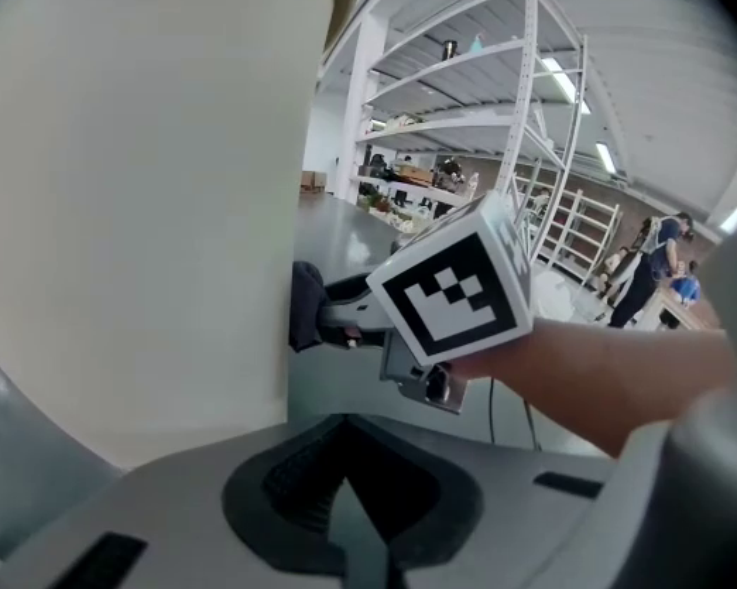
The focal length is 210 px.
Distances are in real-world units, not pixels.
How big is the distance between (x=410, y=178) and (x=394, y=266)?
2.044 m

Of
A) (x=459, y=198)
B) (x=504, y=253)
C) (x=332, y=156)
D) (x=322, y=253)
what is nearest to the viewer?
(x=504, y=253)

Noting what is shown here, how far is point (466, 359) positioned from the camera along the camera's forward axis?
0.493 feet

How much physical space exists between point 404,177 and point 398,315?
2.038m

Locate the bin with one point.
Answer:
[98, 198]

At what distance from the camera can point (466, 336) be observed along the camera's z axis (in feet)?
0.345

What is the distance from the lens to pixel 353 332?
0.172 metres

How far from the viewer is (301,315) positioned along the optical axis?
18.5 centimetres

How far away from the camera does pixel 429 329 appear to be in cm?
11.3

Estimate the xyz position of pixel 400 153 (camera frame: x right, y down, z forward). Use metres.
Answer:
(0.415, -1.700, 2.346)

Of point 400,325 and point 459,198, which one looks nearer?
point 400,325

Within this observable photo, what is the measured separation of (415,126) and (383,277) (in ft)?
5.308

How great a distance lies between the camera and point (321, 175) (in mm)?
2796

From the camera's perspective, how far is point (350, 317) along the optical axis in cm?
15.7

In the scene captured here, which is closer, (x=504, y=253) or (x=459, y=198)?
(x=504, y=253)

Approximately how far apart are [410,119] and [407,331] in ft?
6.249

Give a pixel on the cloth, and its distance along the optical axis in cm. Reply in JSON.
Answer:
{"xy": [305, 307], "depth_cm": 18.7}

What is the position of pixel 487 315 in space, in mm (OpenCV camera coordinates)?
(57, 10, 97)

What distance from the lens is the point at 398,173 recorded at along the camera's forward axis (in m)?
1.916
